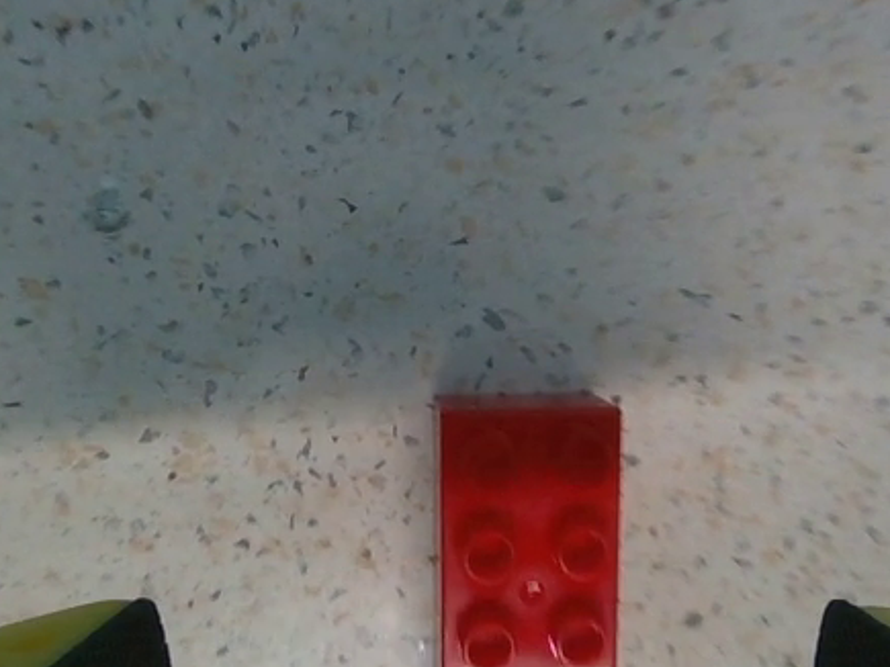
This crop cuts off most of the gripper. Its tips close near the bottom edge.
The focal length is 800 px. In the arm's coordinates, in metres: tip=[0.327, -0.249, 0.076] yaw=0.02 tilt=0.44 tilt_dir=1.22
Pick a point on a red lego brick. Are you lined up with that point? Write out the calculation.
Red lego brick: pixel (528, 465)
Going straight down, the gripper lands at: (451, 540)
Error right in the picture ≈ 0.013 m
Error up in the picture ≈ 0.013 m
Picture right, in the arm's axes = (cos(yaw), sin(yaw)) = (cos(0.02), sin(0.02)) = (1.000, 0.020)
Picture up, in the arm's axes = (-sin(yaw), cos(yaw)) = (-0.020, 1.000)
Move = error right * picture right + error up * picture up = 0.013 * (1.000, 0.020) + 0.013 * (-0.020, 1.000) = (0.013, 0.013) m
Target = tip + move = (0.327, -0.249) + (0.013, 0.013) = (0.340, -0.236) m
Distance to move = sqrt(0.013^2 + 0.013^2) = 0.018 m
Lined up (within 0.02 m)? 0.018 < 0.02, so yes
